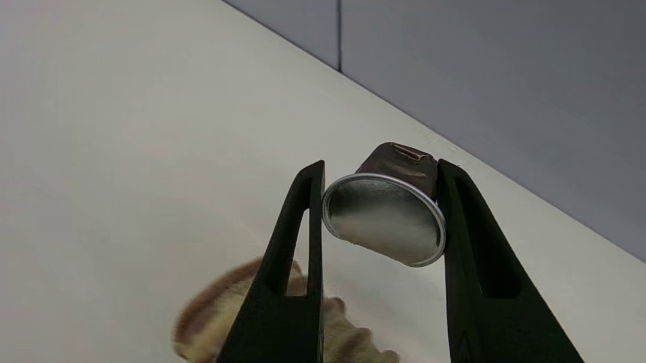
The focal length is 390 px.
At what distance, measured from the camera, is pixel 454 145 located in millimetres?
272

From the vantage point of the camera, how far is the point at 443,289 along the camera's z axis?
222 millimetres

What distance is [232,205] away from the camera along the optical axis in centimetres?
25.3

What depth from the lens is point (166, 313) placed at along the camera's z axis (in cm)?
22.0

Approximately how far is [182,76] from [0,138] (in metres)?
0.130

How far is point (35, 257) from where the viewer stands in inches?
9.39

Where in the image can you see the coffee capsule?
(384, 217)

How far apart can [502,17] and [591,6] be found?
3.9cm

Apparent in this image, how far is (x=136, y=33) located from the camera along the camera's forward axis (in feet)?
1.097

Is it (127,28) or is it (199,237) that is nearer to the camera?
(199,237)

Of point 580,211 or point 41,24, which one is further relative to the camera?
point 41,24

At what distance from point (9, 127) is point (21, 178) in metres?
0.048

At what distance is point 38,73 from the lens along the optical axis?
12.36 inches

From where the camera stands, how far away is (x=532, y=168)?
23.8 cm

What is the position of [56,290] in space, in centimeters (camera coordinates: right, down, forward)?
(-15.3, 6.3, 22.8)

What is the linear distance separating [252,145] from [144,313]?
0.125 m

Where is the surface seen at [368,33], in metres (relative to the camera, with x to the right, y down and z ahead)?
(0.030, -0.097, 0.256)
